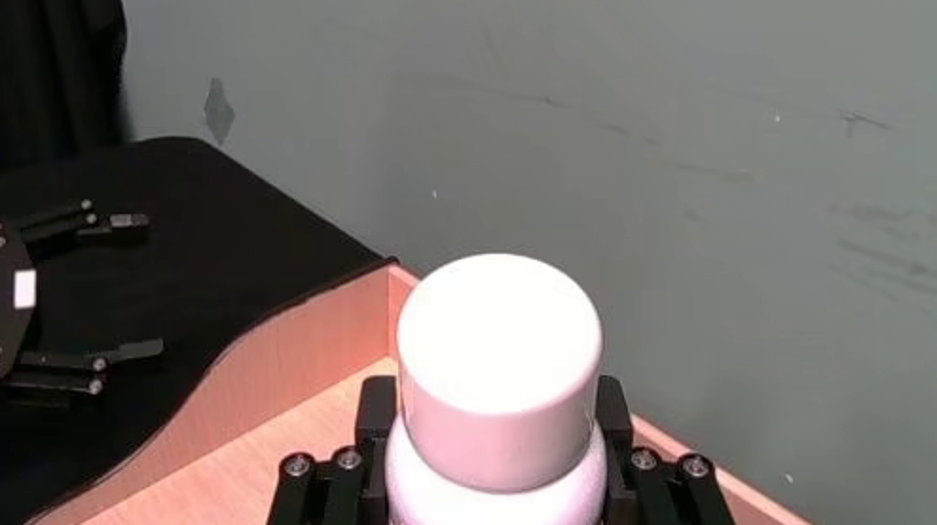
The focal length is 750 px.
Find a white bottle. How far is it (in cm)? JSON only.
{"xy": [496, 442], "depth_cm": 11.2}
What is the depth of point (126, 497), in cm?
29.7
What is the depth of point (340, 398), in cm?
35.5
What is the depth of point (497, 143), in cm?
50.3
